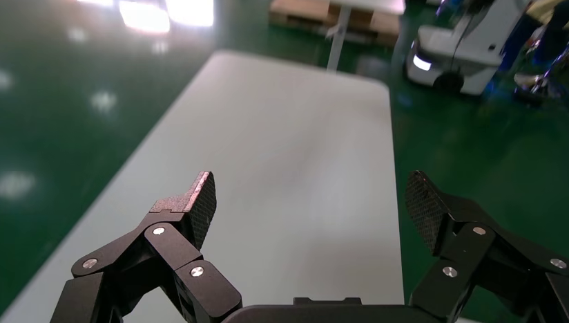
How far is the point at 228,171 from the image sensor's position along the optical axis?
0.627 metres

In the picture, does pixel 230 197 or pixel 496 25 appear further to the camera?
pixel 496 25

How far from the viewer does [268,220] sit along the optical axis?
57.4cm

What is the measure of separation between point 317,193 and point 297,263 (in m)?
0.165

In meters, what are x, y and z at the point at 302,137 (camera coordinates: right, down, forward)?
(0.045, -0.058, 0.743)

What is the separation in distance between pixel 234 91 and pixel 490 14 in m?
1.845

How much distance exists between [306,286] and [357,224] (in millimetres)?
176

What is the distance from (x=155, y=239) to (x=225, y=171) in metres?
0.528

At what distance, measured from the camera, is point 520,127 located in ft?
6.672

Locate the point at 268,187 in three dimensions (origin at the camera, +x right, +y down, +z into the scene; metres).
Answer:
(-0.032, 0.055, 0.624)

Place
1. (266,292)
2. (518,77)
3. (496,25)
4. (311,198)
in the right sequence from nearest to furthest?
(266,292) → (311,198) → (496,25) → (518,77)

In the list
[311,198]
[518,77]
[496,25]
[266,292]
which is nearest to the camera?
[266,292]

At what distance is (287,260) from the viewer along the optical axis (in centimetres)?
53.3

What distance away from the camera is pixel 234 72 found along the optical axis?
2.781 ft

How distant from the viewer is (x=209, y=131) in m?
0.684

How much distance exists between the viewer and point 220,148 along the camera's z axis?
2.169ft

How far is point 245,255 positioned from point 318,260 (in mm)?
134

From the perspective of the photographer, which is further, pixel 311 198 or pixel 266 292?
pixel 311 198

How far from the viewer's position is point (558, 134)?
2.080m

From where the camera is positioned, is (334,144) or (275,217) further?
(334,144)

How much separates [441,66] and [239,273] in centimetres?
211.6

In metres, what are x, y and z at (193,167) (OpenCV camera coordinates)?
(-0.186, 0.011, 0.613)

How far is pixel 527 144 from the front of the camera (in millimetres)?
1917
